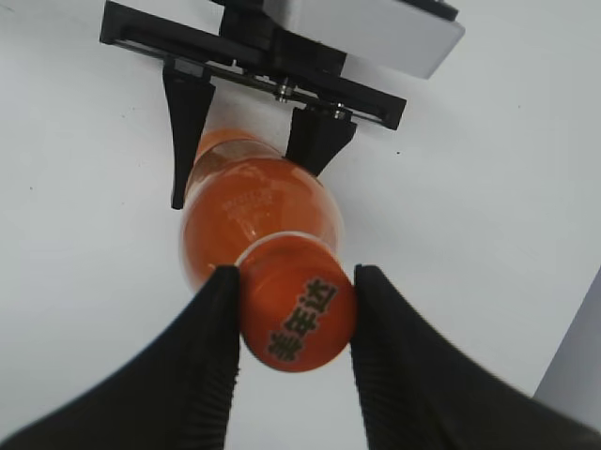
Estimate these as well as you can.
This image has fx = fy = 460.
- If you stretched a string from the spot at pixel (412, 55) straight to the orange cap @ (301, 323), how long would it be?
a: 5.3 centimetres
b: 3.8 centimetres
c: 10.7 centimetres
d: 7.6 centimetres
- c
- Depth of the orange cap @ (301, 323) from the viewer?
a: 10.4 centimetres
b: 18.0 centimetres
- a
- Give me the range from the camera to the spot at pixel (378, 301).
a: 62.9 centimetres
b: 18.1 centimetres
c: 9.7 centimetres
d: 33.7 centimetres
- c
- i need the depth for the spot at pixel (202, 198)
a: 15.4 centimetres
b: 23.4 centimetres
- a
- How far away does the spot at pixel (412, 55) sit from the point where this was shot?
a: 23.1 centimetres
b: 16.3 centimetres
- b
